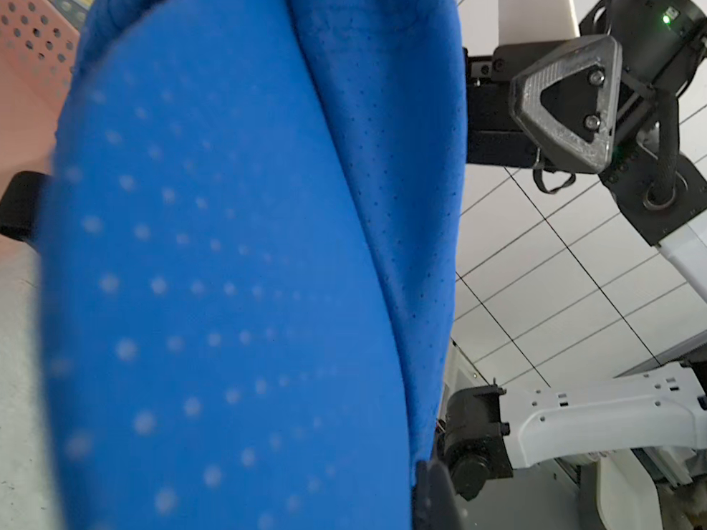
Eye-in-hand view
Quick one: depth of pixel 573,57? Measure in mm. No need to be exact. Just the number.
222

Does pixel 380,51 fall at a range of less than 50 mm from the camera? Yes or no?
no

What's the depth of pixel 632,510 in this frame? Measure in mm. No need to be exact. Just the number.
913

For this image, is the camera closer to pixel 588,109 or not, when compared with pixel 374,502? Yes or no?
no

Which is nearer to the camera, would you say: pixel 512,448 or pixel 678,170?
pixel 678,170

